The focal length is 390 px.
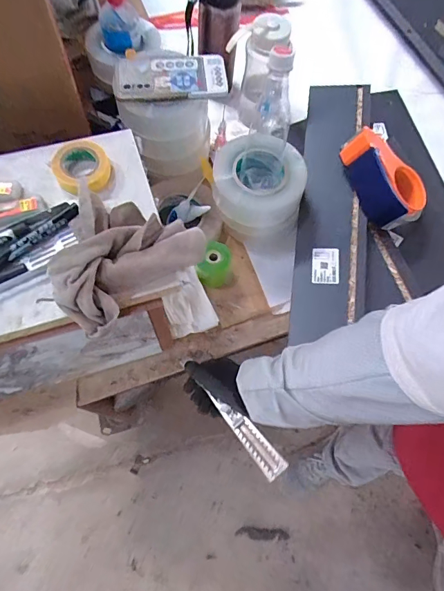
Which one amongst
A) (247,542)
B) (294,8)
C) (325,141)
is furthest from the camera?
(247,542)

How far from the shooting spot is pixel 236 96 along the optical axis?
0.83m

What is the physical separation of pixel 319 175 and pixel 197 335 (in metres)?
0.34

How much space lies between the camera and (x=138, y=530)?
3.281 feet

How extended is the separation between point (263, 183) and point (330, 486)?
2.820 ft

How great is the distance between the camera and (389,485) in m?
1.07

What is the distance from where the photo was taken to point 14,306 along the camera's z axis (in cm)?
39.8

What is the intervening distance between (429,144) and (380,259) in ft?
1.16

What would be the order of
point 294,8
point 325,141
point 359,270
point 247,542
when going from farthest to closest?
point 247,542, point 294,8, point 325,141, point 359,270

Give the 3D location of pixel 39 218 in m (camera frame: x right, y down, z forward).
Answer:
(-0.201, -0.085, 0.427)

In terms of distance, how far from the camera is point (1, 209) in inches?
16.68

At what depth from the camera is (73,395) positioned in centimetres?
58.6

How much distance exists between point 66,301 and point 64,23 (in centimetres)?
78.3

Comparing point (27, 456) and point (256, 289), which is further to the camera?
point (27, 456)

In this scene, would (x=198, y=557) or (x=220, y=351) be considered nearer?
(x=220, y=351)

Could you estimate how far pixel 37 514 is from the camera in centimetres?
102.1

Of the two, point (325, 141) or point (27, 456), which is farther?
point (27, 456)

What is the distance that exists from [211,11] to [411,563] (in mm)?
1353

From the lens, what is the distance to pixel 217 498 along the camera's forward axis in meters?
1.06

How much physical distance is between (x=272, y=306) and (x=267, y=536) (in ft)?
2.35

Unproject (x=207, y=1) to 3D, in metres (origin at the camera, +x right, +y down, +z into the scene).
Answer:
(-0.023, -0.484, 0.636)

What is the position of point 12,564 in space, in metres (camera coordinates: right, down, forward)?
(-0.526, 0.677, 0.975)

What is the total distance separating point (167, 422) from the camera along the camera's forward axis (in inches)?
42.81
